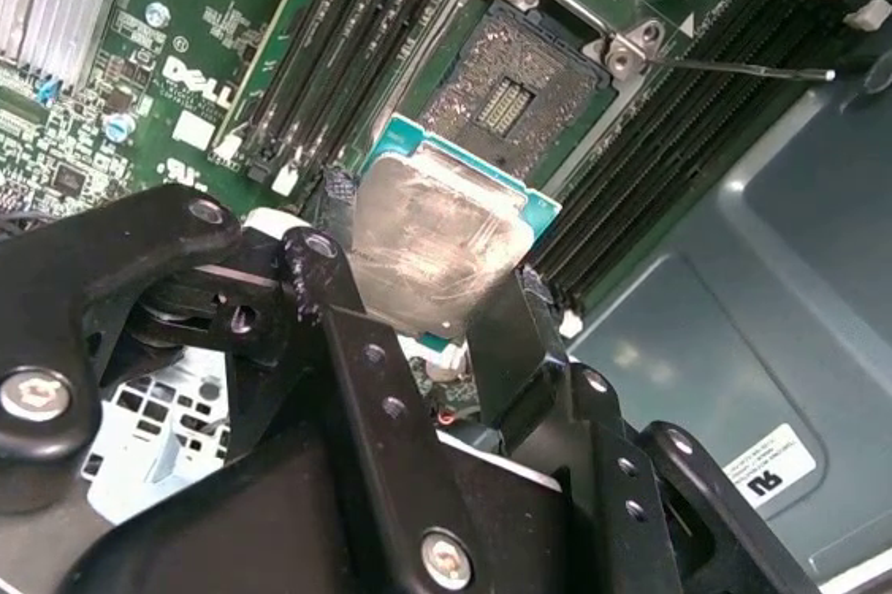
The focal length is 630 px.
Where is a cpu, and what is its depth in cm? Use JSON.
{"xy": [431, 238], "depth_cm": 14.3}
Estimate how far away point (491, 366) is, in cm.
14.0
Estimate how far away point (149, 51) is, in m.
0.221
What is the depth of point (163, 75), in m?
0.226
